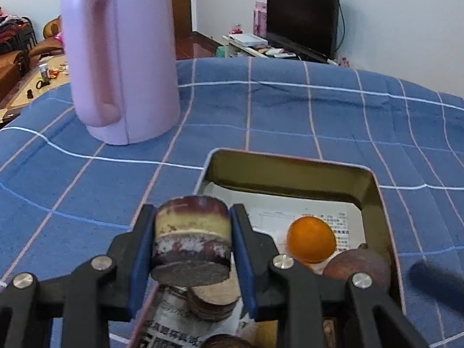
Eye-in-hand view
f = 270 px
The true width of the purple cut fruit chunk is 2.9 centimetres.
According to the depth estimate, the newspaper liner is 13.4 centimetres from the camera.
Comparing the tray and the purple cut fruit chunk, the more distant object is the tray.
